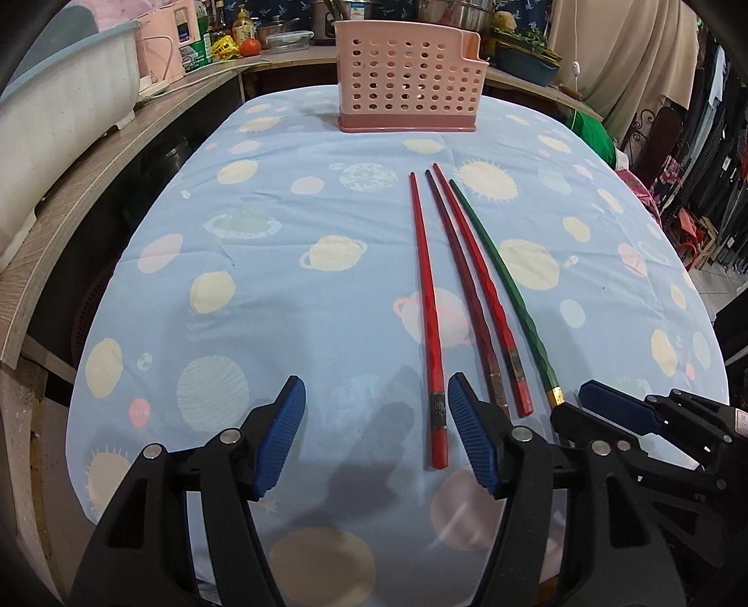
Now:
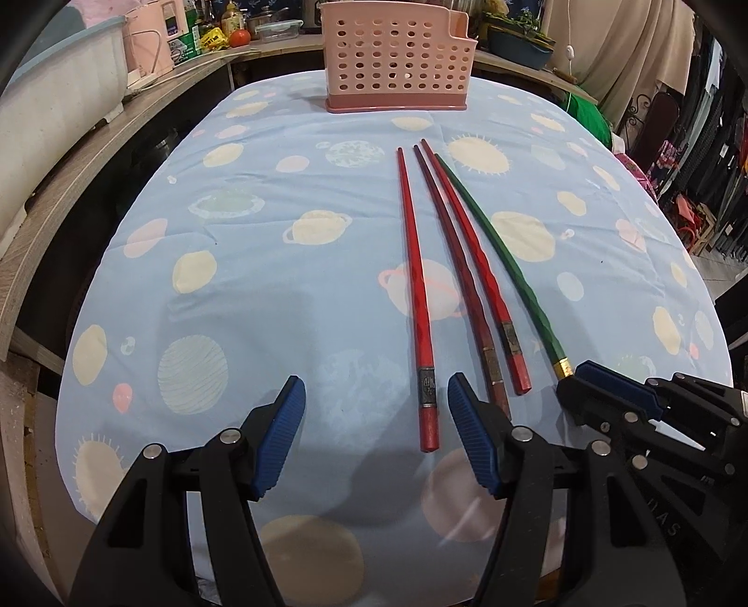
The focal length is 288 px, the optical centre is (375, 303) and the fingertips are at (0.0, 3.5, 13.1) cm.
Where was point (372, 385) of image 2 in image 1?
[388, 409]
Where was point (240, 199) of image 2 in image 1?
[256, 219]
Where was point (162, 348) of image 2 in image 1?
[180, 366]
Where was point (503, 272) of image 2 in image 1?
[508, 301]
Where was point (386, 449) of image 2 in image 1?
[399, 467]
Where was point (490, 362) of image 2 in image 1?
[496, 387]
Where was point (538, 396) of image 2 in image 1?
[538, 420]
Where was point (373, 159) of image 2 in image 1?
[386, 183]
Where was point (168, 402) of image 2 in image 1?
[188, 420]
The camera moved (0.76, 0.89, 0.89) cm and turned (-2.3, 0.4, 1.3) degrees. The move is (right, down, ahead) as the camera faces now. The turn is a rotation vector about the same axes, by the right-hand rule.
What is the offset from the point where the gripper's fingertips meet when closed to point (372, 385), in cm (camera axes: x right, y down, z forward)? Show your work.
In image 1: (388, 409)
Lens distortion: small
With the camera's turn undone = (388, 409) rotated by (2.3, -0.4, -1.3) degrees = (388, 396)
Parallax in x = 388 - 372 = 16 px
Pixels from centre = 388 - 375 = 13 px
Depth = (focal length * move right - pixels from centre * move ahead) / parallax = (288 * 0.76 - 13 * 0.89) / 16 = (218.88 - 11.57) / 16 = 207.31 / 16 = 13.0 cm
Right of the camera = (x - centre x) * depth / focal length = (372 - 375) * 13.0 / 288 = -0.1 cm
Down from the camera = (y - centre y) * depth / focal length = (385 - 303) * 13.0 / 288 = 3.7 cm
From the fingertips = (right, down, depth) - fingertips = (-0.1, 3.7, 13.0) - (0.0, 3.5, 13.1) = (-0.1, 0.2, -0.1) cm
Is that point where the fingertips would close? yes
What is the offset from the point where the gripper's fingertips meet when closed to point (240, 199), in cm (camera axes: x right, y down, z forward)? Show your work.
In image 1: (256, 219)
Lens distortion: too large to triangulate
Depth by eye ≈ 20.0 cm
Right of the camera ≈ -10.7 cm
Down from the camera ≈ -8.3 cm
From the fingertips = (right, down, depth) - fingertips = (-10.7, -8.3, 20.0) - (0.0, 3.5, 13.1) = (-10.7, -11.8, 6.9) cm
Is that point where the fingertips would close? no
